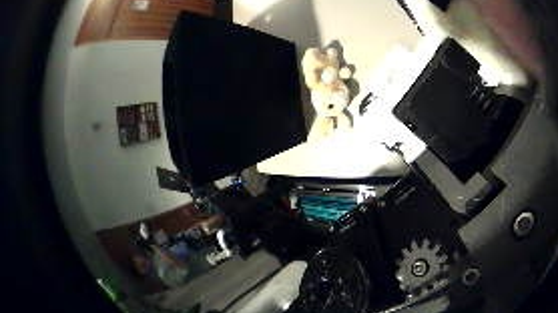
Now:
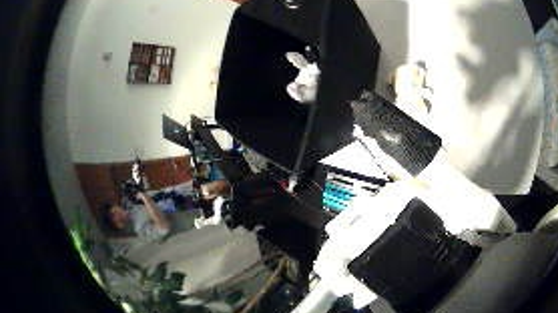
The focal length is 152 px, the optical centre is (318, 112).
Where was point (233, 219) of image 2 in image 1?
[242, 248]
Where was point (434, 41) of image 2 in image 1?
[344, 14]
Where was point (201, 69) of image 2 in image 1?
hidden
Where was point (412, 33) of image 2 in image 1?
[320, 17]
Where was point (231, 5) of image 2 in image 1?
hidden
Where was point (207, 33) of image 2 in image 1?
hidden
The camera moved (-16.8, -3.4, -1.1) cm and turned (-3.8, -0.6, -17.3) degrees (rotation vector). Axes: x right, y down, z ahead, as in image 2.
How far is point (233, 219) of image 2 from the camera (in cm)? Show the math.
Match in image 1: (242, 248)
Lens distortion: too large to triangulate
Estimated depth ≈ 73.9 cm
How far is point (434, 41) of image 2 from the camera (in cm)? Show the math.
Match in image 1: (344, 14)
Lens distortion: too large to triangulate
Estimated depth ≈ 30.5 cm
